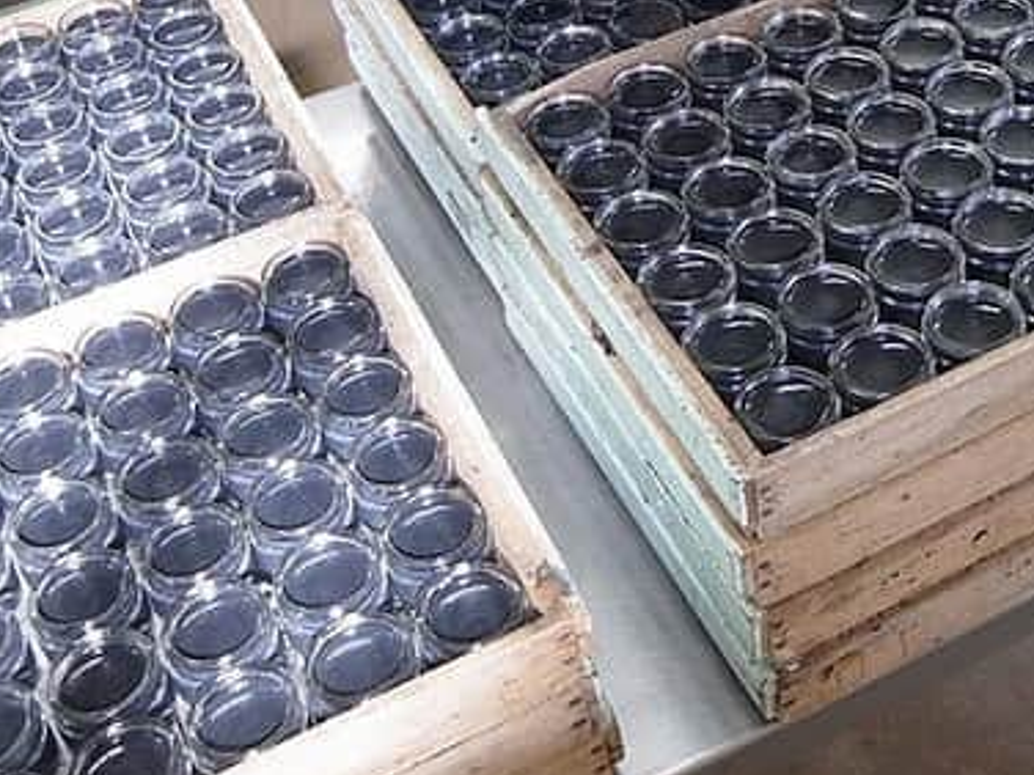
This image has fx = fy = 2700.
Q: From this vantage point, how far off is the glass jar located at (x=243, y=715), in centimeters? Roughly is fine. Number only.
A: 157
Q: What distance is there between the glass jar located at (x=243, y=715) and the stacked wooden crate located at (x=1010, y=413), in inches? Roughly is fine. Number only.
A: 19
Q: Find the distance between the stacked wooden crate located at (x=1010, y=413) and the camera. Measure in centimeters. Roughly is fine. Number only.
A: 168
